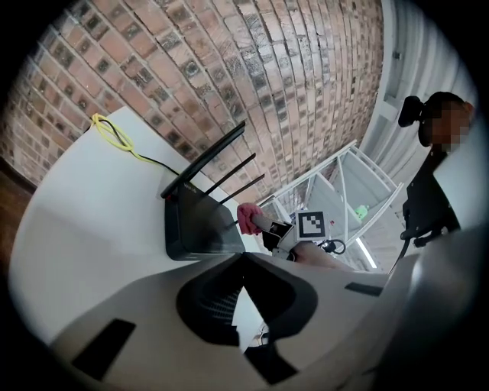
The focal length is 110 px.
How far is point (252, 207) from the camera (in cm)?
32.4
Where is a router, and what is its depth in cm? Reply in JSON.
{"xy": [195, 227], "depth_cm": 20.9}
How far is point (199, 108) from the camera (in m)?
0.325
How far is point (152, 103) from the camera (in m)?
0.244
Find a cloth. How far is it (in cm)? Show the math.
Pixel: (245, 217)
Opposite edges: (249, 202), (249, 234)
Size in pixels = 234 - 202 = 32 px
True size: about 9.0 cm
Distance = focal length * true size / size in pixels = 110 * 9.0 / 32 = 30.9 cm
